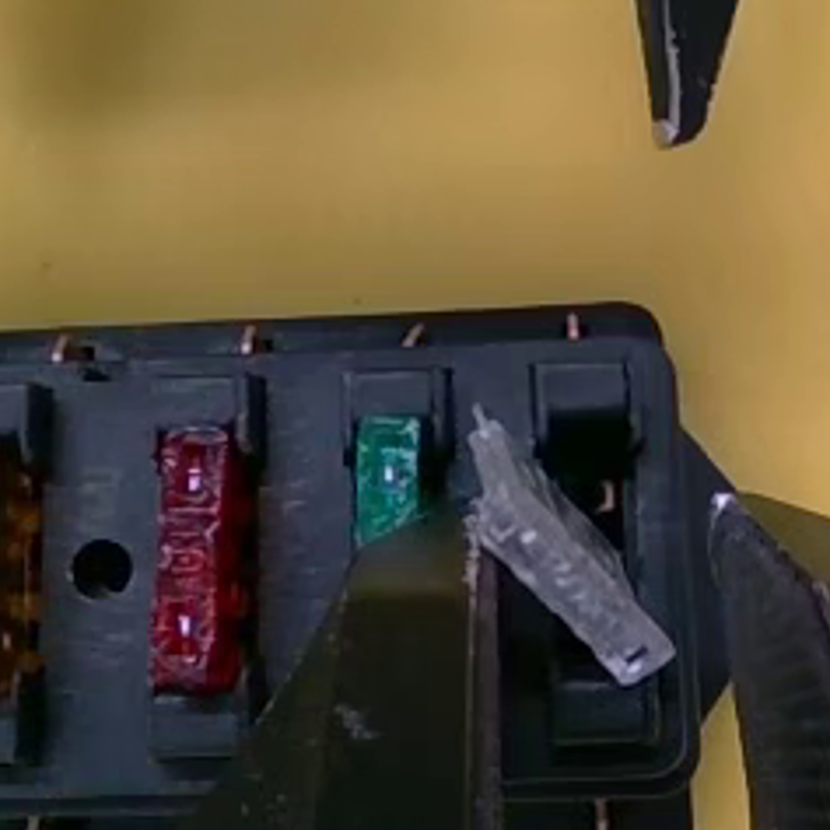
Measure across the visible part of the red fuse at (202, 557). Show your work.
Physical size ≈ 2.1 cm
Edge pixels: (197, 695), (208, 429)
Size in the image = √((208 − 197)² + (695 − 429)²) = 266 px
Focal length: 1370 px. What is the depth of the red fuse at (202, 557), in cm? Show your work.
Distance = focal length × physical size / size in the image = 1370 × 2.1 / 266 = 10.8 cm
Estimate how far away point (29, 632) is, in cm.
11.2
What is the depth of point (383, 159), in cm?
14.1
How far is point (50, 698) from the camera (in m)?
0.112
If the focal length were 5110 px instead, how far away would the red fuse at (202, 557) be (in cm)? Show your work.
Distance = focal length × physical size / size in the image = 5110 × 2.1 / 266 = 40.3 cm
